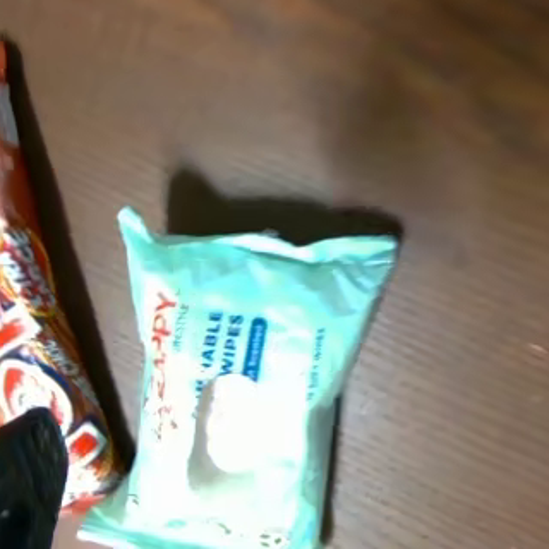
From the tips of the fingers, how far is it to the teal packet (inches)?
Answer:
2.9 in away.
